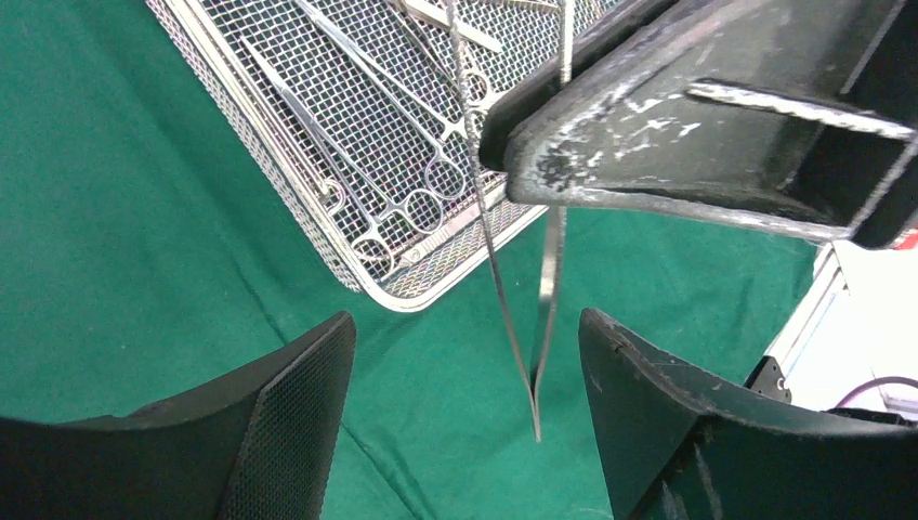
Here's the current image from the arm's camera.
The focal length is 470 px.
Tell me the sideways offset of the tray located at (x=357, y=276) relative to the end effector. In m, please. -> 0.053 m left, roughly.
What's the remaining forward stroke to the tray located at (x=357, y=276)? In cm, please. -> The tray located at (x=357, y=276) is 5.8 cm ahead.
